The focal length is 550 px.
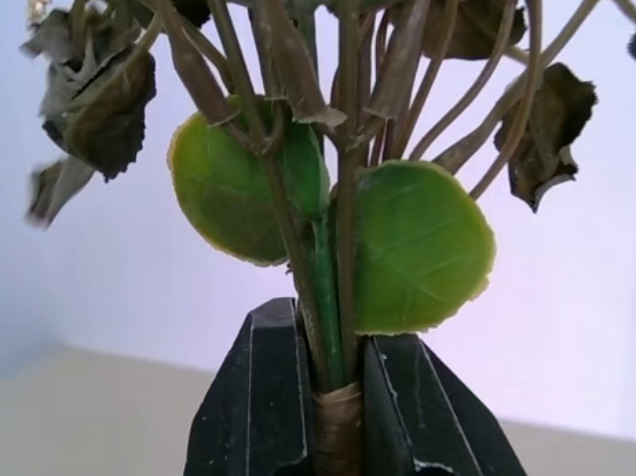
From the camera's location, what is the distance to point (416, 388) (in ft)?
0.234

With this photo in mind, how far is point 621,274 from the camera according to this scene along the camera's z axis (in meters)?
0.541

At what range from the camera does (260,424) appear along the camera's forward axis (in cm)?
6.4

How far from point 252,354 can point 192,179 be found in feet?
0.089

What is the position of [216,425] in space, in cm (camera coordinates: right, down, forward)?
(-1.2, 2.3, 6.4)

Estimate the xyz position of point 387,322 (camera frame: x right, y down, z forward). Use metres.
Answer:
(0.010, 0.012, 0.078)

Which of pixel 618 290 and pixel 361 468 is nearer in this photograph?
pixel 361 468

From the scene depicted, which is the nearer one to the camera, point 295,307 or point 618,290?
point 295,307

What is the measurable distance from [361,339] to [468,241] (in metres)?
0.021

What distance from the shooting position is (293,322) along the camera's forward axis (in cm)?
8.3

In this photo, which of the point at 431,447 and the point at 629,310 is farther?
the point at 629,310

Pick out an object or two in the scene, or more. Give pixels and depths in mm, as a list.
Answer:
- green leaves [420, 248]: 78 mm

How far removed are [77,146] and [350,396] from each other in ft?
0.200

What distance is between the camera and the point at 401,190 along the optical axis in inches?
3.11

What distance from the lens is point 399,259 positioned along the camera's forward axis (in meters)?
0.078

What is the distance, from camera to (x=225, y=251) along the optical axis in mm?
81

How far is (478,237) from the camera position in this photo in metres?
0.078
